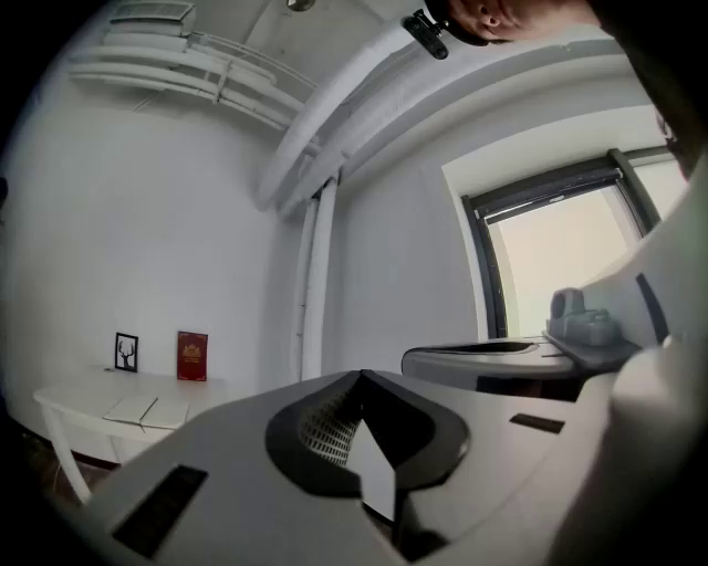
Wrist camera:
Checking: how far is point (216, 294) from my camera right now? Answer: 846 millimetres
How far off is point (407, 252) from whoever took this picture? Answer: 675 millimetres
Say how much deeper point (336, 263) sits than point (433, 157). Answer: 441 millimetres
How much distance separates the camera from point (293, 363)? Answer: 786 millimetres
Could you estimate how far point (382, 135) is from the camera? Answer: 691 millimetres
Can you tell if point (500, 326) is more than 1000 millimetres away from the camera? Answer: No
